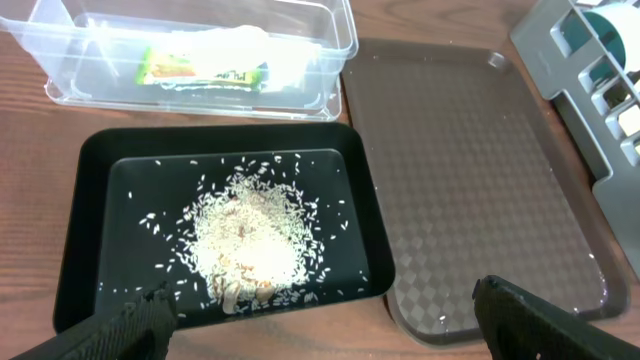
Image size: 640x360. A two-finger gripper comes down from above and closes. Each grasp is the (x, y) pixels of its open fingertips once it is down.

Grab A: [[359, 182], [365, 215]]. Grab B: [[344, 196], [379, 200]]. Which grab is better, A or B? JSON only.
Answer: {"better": "B", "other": "too_narrow"}

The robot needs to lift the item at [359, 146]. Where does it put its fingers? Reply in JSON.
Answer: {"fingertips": [[63, 182], [129, 190]]}

